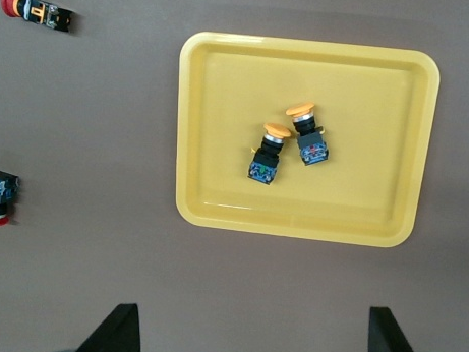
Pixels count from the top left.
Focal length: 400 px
fingertip plane to the yellow tray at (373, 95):
0.379 m
the yellow tray left-right relation to gripper:
right
Wrist image vertical direction from the tool axis for the yellow tray:
up
